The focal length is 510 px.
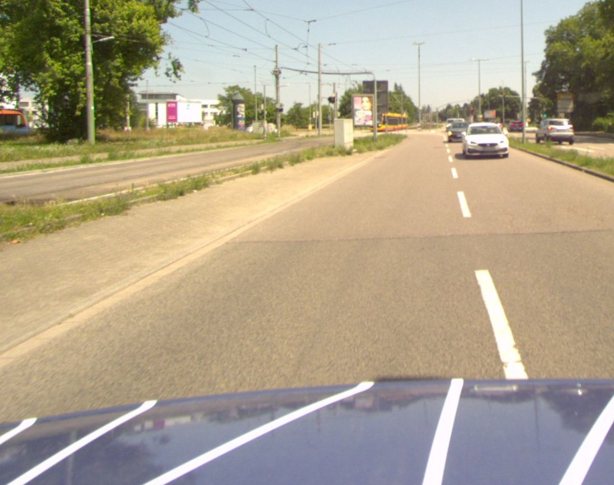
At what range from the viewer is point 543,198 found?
32.8ft

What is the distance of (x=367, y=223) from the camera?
8760 mm

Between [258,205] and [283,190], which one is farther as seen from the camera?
[283,190]

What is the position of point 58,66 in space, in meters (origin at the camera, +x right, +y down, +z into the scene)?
(-13.37, -10.16, 32.61)

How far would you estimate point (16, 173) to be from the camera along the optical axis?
62.1 feet

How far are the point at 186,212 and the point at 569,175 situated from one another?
32.7 ft

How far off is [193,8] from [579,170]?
3327cm

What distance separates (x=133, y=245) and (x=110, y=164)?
1514cm

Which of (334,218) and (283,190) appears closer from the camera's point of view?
(334,218)

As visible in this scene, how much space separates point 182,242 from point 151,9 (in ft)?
103

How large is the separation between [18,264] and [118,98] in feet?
103

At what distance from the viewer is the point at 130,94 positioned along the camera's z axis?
112ft

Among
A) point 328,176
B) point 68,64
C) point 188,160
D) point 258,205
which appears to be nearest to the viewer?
point 258,205

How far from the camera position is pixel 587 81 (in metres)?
54.9

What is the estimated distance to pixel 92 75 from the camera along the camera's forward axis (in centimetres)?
3118

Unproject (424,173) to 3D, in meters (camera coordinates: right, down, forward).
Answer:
(3.78, -2.12, 16.25)

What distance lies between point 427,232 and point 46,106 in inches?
1362

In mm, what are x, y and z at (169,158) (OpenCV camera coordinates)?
(-5784, -3940, 25647)

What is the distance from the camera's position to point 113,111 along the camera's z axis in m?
36.3

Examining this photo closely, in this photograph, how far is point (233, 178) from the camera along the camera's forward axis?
1522cm

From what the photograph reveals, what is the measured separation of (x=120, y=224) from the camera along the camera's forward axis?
965cm

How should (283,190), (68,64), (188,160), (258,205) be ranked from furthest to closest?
(68,64) → (188,160) → (283,190) → (258,205)

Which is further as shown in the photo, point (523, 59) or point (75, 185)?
point (523, 59)
